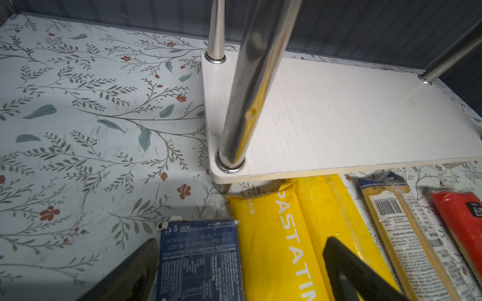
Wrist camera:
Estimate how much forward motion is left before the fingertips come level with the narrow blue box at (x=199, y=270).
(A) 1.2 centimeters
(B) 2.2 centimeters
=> B
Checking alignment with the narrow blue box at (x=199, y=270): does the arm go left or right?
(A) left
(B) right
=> A
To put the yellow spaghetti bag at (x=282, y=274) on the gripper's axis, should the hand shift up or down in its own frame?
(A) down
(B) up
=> A
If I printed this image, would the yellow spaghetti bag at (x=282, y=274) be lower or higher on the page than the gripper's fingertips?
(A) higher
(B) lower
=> B
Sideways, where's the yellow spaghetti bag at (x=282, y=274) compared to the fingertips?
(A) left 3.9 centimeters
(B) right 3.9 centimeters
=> B
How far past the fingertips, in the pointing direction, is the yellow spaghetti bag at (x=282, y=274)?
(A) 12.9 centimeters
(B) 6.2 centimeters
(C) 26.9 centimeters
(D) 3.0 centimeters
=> D
